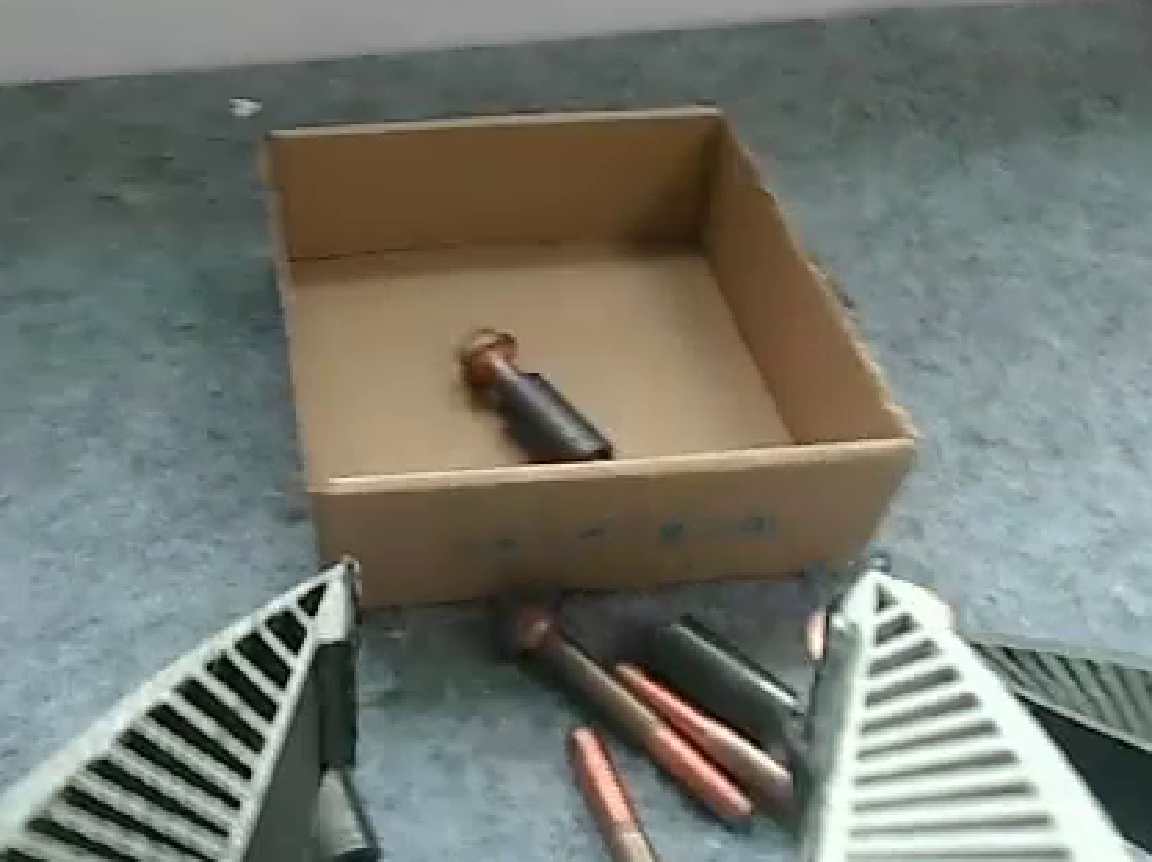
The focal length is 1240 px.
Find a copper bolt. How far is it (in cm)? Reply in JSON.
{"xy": [529, 634], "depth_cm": 31.8}
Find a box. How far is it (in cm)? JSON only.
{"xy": [622, 238], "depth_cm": 44.0}
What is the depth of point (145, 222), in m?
0.436
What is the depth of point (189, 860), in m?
0.092
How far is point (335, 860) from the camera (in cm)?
27.3
